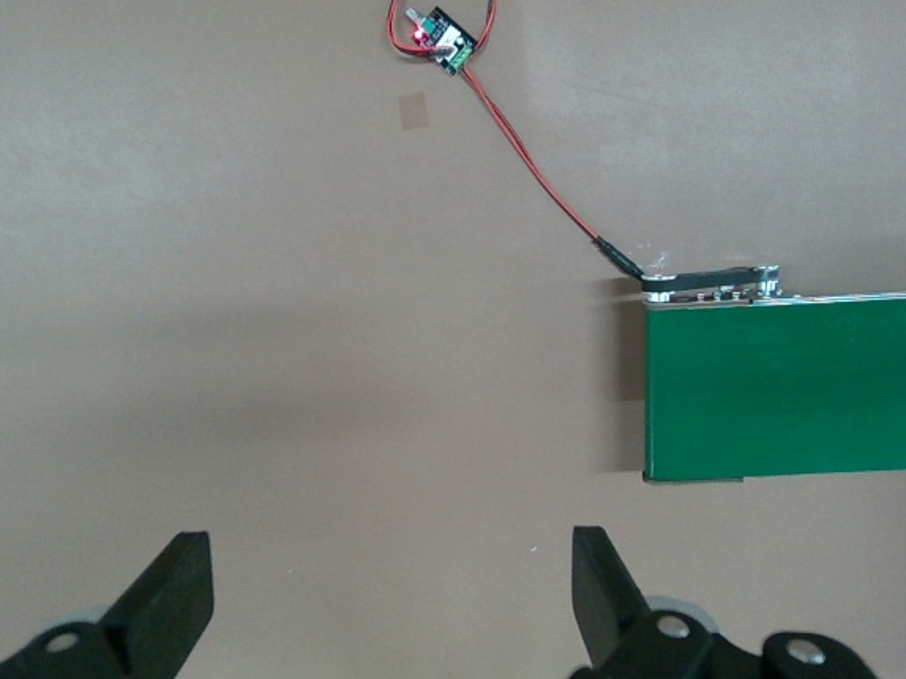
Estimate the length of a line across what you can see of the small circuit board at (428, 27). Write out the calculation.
Physical size ≈ 6.7 cm
Endpoints: (408, 9), (466, 60)
Size in the image = sqrt((466 - 408)^2 + (60 - 9)^2) = 77 px
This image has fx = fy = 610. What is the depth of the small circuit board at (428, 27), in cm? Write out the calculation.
Depth = focal length * physical size / size in the image = 610 * 6.7 / 77 = 53.1 cm
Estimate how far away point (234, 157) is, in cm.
55.6
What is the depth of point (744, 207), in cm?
54.4
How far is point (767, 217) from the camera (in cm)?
54.5
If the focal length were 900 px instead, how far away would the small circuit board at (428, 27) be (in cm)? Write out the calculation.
Depth = focal length * physical size / size in the image = 900 * 6.7 / 77 = 78.3 cm
